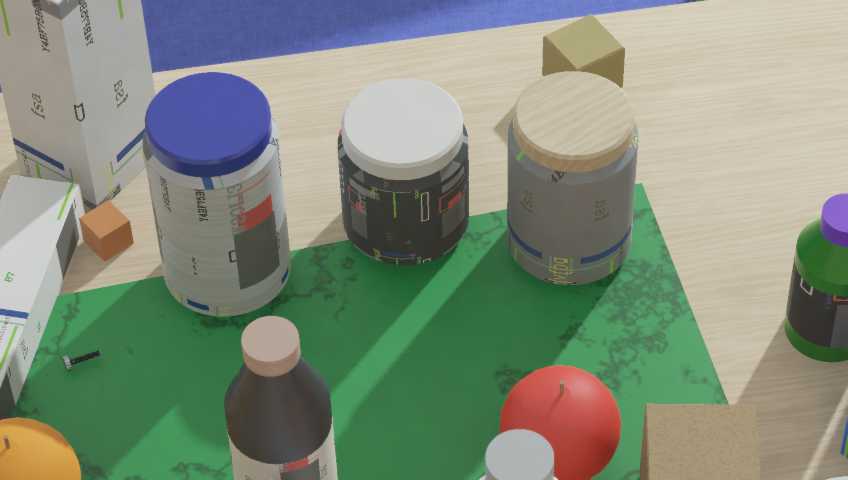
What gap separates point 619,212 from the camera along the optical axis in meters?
1.463

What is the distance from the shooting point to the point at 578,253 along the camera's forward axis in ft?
4.837

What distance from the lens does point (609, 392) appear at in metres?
1.392

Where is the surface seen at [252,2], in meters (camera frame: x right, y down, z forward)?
(-0.215, -0.297, 3.018)

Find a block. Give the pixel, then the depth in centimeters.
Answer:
[584, 50], 158.6 centimeters

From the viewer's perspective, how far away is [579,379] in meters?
1.381

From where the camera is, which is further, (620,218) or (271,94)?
(271,94)

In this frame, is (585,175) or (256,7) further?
(256,7)

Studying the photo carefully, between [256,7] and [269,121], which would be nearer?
[269,121]

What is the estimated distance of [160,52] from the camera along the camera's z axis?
296.5cm

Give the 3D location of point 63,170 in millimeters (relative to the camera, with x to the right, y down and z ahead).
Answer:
(-231, -45, 1544)

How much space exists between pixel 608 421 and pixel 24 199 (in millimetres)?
404

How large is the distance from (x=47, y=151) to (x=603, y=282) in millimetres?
364

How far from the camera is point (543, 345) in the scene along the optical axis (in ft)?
4.842

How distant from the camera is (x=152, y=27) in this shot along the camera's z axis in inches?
117.84

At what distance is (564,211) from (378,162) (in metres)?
0.115

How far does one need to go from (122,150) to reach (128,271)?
0.081 meters

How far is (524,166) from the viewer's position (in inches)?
56.48

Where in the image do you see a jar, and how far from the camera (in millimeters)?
(404,171), 1448 millimeters
